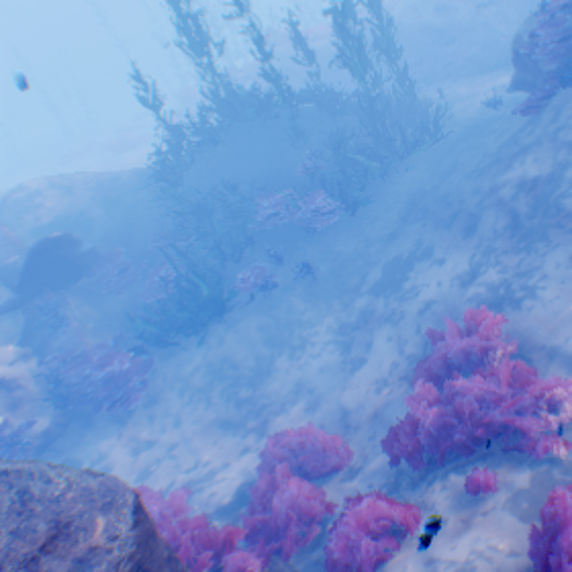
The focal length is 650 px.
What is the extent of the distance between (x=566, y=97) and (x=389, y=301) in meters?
5.35

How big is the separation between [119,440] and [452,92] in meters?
14.8

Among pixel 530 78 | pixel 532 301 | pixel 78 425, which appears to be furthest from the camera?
pixel 78 425

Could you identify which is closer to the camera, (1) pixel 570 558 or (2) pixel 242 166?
(1) pixel 570 558

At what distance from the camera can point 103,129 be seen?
54188mm

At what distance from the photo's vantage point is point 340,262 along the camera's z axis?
15181mm

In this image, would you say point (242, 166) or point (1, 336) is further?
point (242, 166)

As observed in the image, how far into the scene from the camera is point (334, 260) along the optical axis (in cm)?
1538

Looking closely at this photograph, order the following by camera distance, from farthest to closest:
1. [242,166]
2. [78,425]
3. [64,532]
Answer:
1. [242,166]
2. [78,425]
3. [64,532]

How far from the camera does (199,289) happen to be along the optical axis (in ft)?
52.5

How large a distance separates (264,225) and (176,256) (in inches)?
89.5

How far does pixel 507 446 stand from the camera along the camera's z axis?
23.6 feet

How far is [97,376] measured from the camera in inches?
613

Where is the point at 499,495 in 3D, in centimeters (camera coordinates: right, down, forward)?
(220, 212, 669)

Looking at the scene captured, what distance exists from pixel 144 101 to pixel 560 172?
1279 cm

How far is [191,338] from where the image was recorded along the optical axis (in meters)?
16.1

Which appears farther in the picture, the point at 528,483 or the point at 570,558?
the point at 528,483

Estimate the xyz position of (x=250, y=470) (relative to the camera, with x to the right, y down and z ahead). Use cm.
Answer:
(-46, 295, 1152)

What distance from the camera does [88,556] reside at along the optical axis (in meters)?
6.02

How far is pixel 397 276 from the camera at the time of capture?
13.3 metres

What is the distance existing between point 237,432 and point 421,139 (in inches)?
366

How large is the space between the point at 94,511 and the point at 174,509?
481cm

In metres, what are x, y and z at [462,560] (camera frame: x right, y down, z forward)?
(1.62, 2.43, 6.01)
